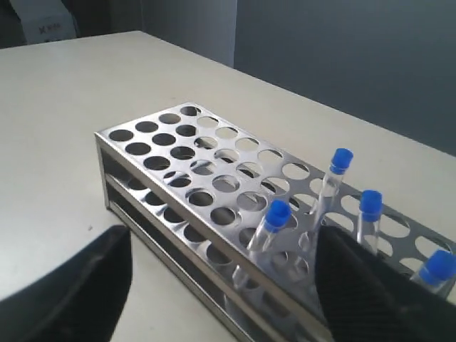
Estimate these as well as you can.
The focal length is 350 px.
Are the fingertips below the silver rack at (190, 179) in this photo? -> yes
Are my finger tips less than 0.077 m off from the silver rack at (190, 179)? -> no
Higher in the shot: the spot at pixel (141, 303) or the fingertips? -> the fingertips
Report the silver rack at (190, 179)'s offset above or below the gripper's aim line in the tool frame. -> down by 0.037 m
